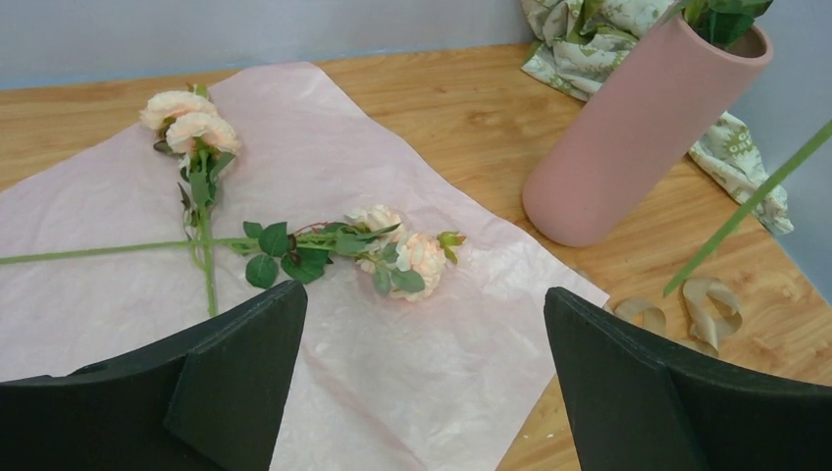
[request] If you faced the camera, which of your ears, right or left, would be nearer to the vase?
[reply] Left
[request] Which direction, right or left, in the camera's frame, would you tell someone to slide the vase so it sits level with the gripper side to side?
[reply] Left
